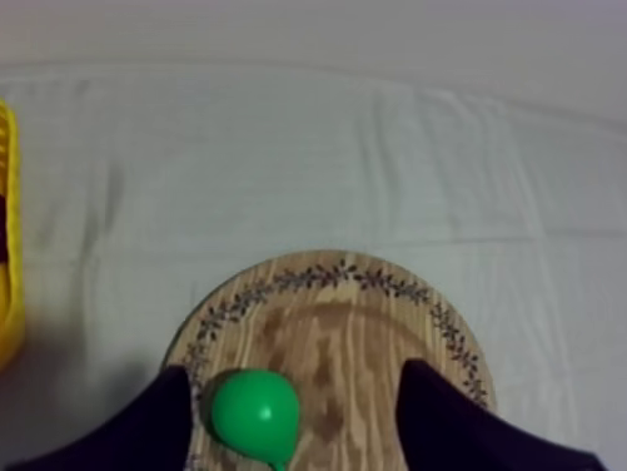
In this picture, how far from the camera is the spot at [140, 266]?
0.43 m
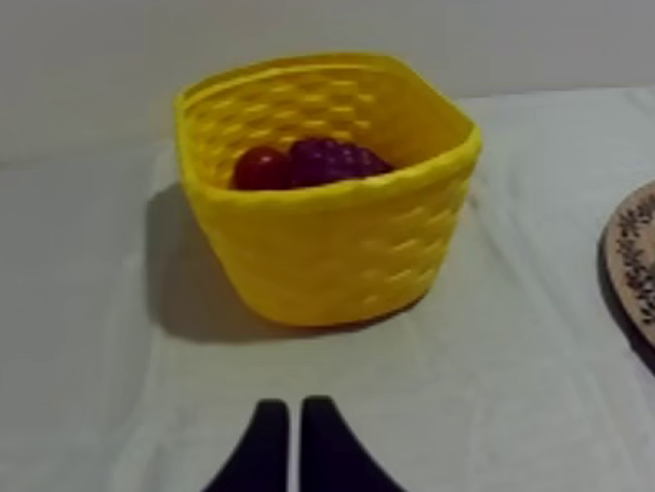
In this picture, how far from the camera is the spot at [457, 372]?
0.38 m
